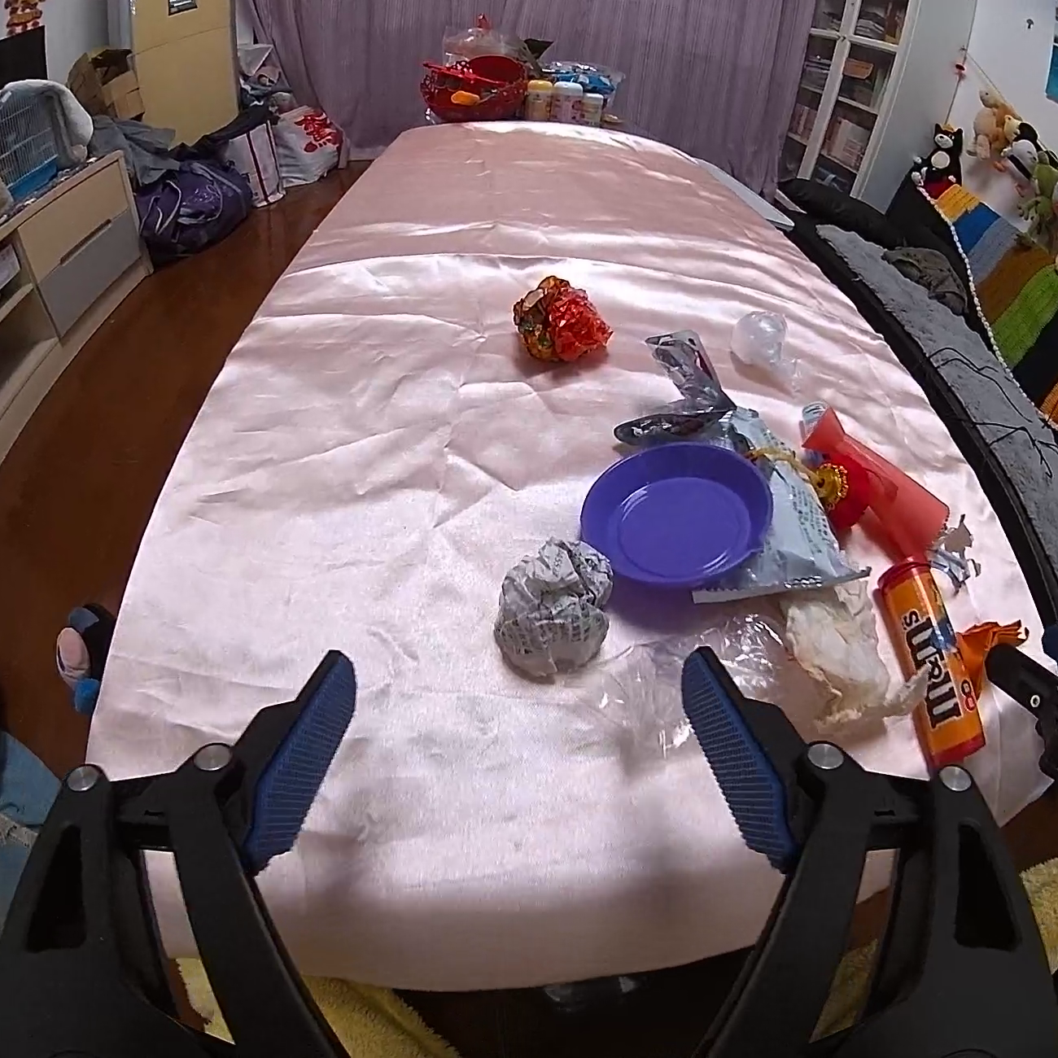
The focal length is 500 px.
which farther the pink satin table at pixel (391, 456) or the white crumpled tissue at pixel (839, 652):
pink satin table
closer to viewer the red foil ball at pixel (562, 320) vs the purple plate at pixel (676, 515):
purple plate
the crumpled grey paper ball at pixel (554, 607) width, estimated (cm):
3.6
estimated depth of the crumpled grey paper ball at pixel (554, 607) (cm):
15.5
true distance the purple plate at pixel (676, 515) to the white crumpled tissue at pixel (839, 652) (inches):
3.4
